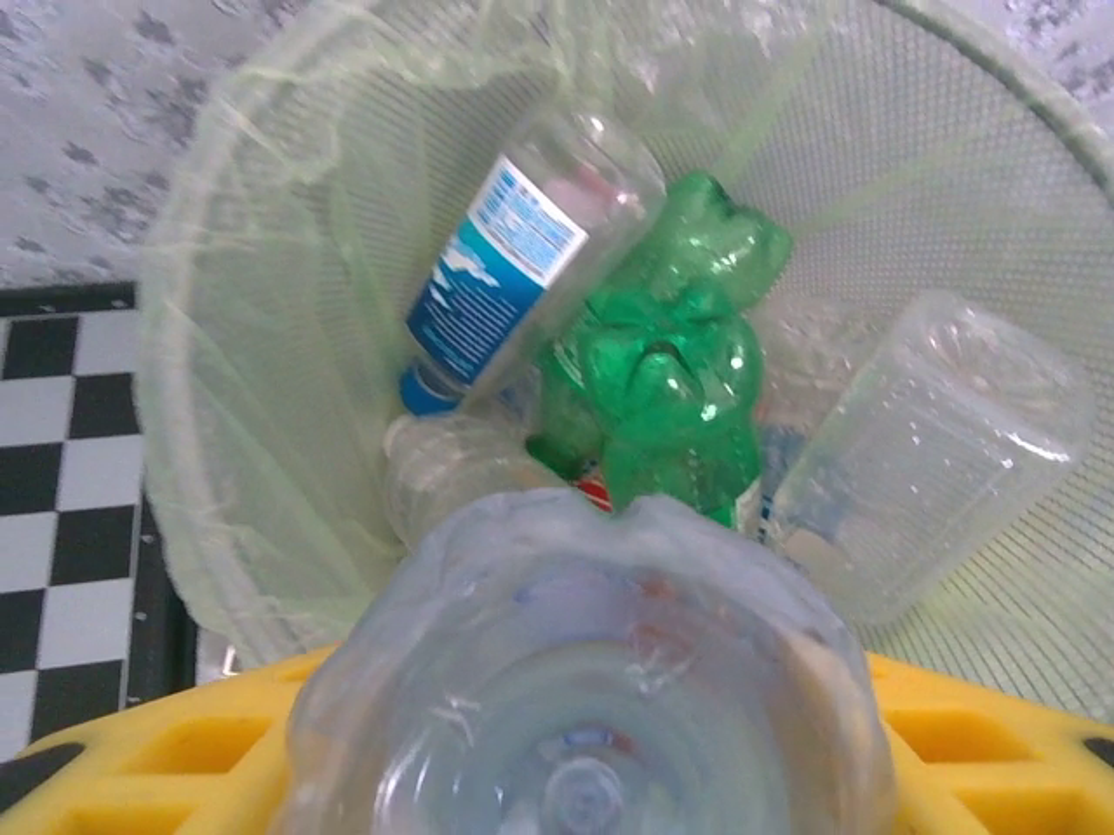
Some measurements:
To fit around the blue-capped bottle, the fingers should spread 53 mm.
The blue-capped bottle is at a depth of 239 mm.
The true length of the blue-capped bottle, not its pixel size, is 142 mm.
